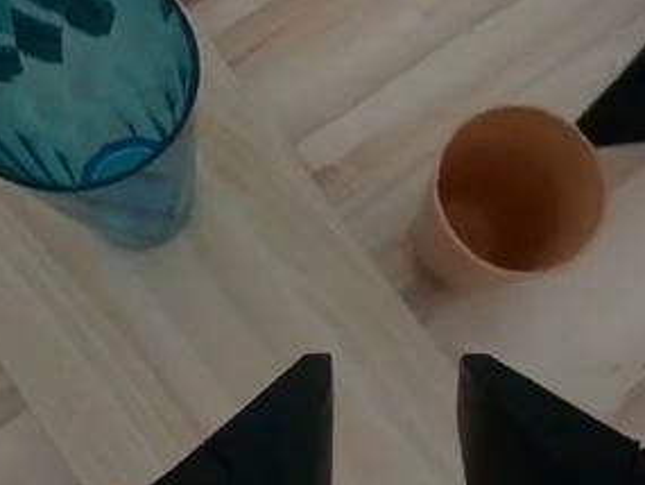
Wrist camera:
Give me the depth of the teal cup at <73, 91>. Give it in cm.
The teal cup at <73, 91> sits about 34.1 cm away.
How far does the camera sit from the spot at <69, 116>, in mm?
Maybe 355 mm.
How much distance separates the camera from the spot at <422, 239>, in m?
Roughly 0.434 m.
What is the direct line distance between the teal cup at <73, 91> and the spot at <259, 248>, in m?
About 0.128 m.
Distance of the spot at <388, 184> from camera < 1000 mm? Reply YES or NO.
YES
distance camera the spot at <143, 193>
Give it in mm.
It's roughly 280 mm from the lens.
